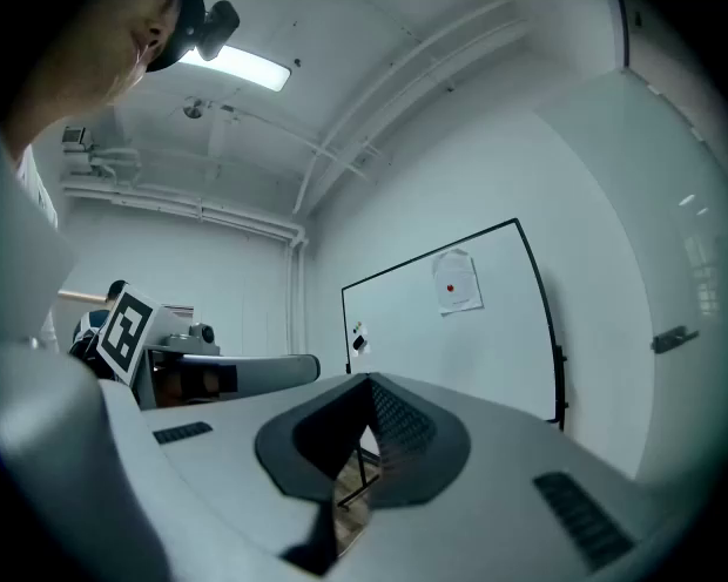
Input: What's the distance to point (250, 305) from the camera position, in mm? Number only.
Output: 1867
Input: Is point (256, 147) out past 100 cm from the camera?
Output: yes
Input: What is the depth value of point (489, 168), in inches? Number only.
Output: 36.3
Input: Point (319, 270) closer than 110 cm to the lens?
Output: no
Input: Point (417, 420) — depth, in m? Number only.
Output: 0.064
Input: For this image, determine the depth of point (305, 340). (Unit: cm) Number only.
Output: 215.2
